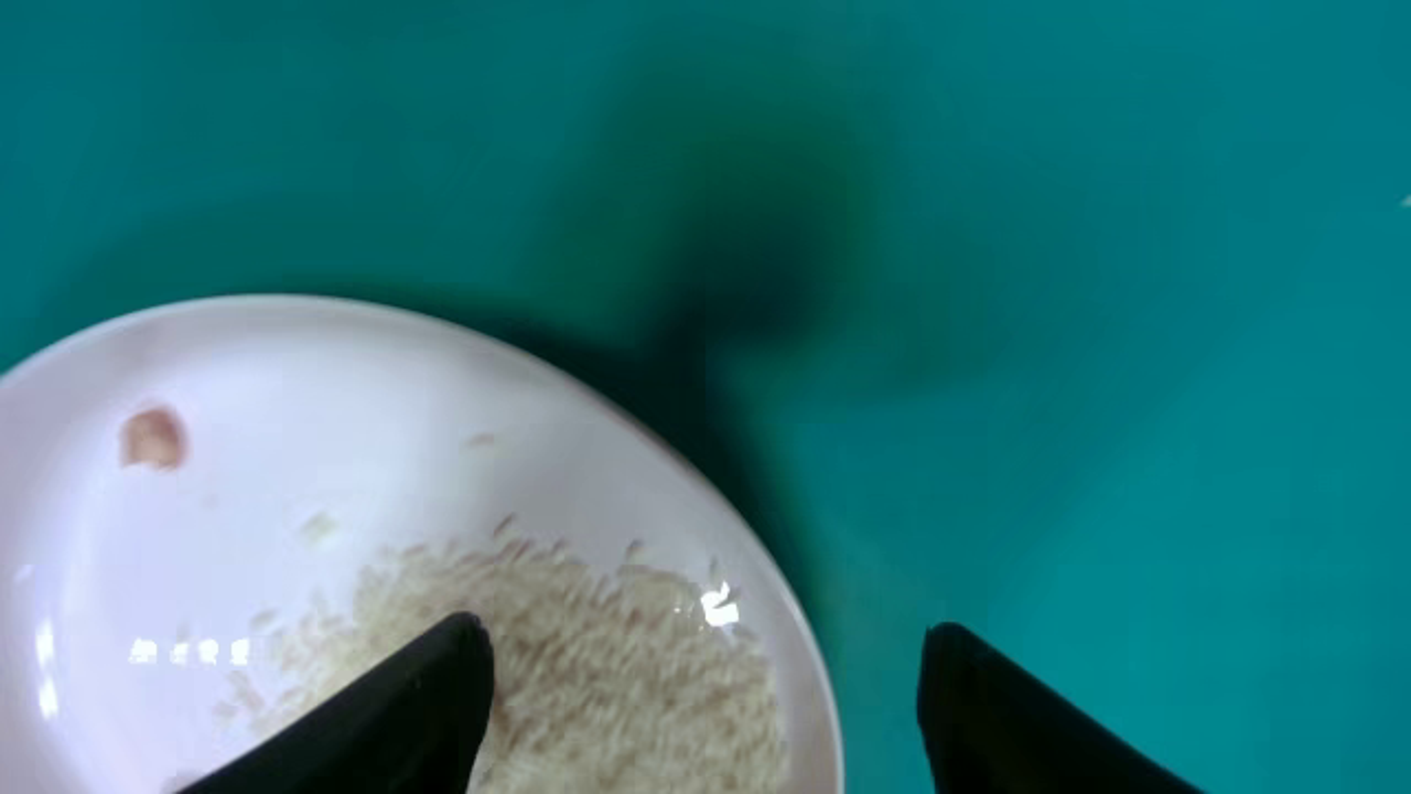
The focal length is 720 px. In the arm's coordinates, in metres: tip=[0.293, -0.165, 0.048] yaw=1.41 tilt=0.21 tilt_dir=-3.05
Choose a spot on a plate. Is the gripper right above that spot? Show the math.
Plate: at (375, 426)
Spot straight below the gripper: (713, 520)
Gap right in the image ≈ -0.066 m
Gap up in the image ≈ 0.016 m
Image right, in the arm's axes = (cos(yaw), sin(yaw)) = (cos(1.41), sin(1.41)) = (0.160, 0.987)
Image up, in the arm's axes = (-sin(yaw), cos(yaw)) = (-0.987, 0.160)
Move = gap right * image right + gap up * image up = -0.066 * (0.160, 0.987) + 0.016 * (-0.987, 0.160) = (-0.026, -0.063) m
New position = tip + move = (0.293, -0.165) + (-0.026, -0.063) = (0.267, -0.228) m
Distance to move = sqrt((-0.026)^2 + (-0.063)^2) = 0.068 m
Lined up (within 0.02 m)? 0.068 >= 0.02, so no
